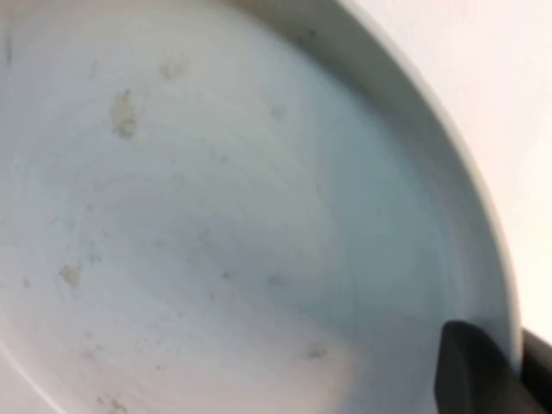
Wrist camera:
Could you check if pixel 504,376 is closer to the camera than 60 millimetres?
no

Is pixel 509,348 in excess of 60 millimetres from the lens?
yes

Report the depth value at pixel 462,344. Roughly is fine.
around 101 millimetres

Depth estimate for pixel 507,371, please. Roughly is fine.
around 90 millimetres

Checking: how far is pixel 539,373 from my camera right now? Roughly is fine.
around 92 millimetres

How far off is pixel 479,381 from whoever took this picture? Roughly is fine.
around 88 millimetres

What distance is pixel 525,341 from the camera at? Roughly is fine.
around 100 millimetres

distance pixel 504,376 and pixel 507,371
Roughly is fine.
around 2 millimetres

